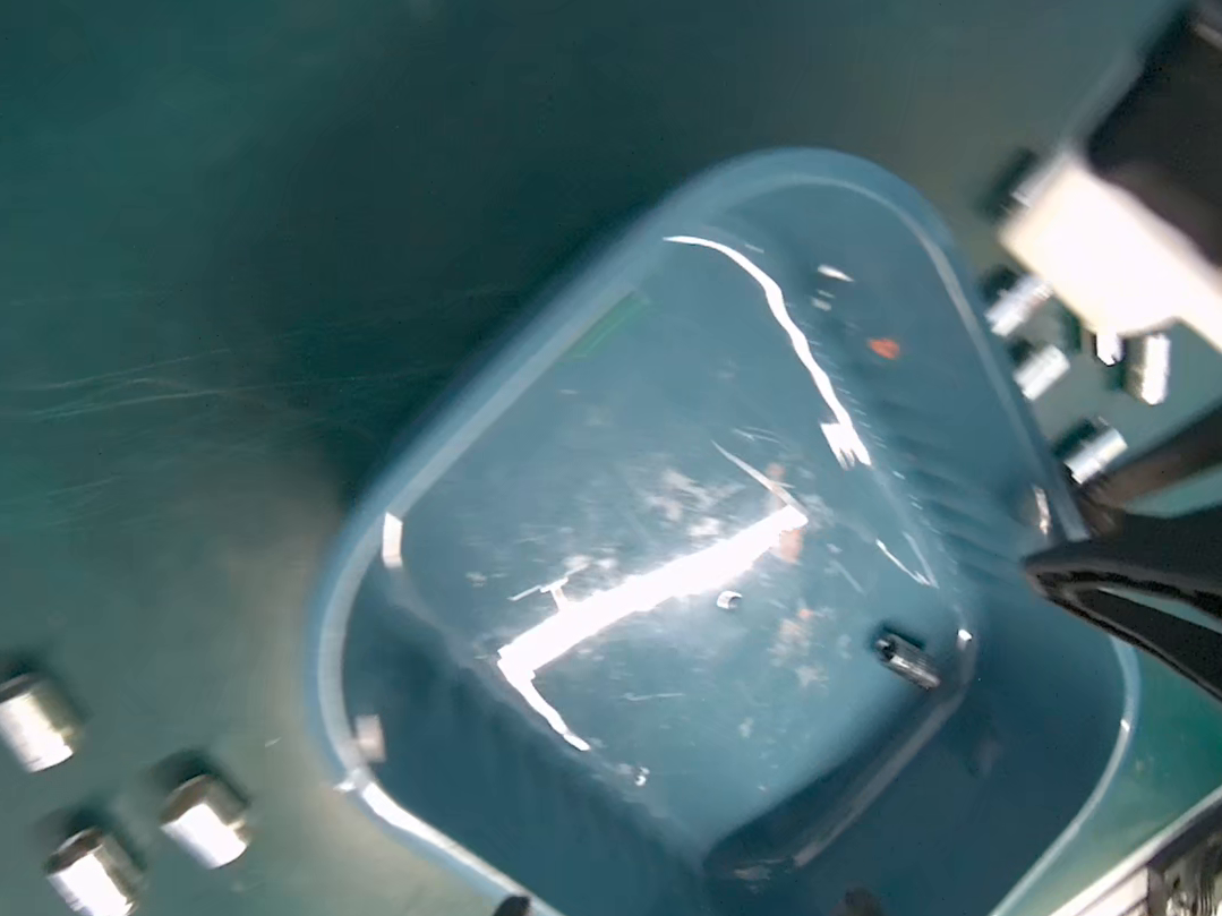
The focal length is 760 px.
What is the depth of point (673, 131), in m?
0.197
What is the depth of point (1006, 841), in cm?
26.6
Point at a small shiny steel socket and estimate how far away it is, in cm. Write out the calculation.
Location: (205, 815)
Edges: (174, 791), (243, 849)
Apparent span = √((243 - 174)² + (849 - 791)²) = 90 px
True span ≈ 2.4 cm
Depth = focal length × true span / apparent span = 760 × 2.4 / 90 = 20.3 cm
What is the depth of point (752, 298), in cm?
22.0
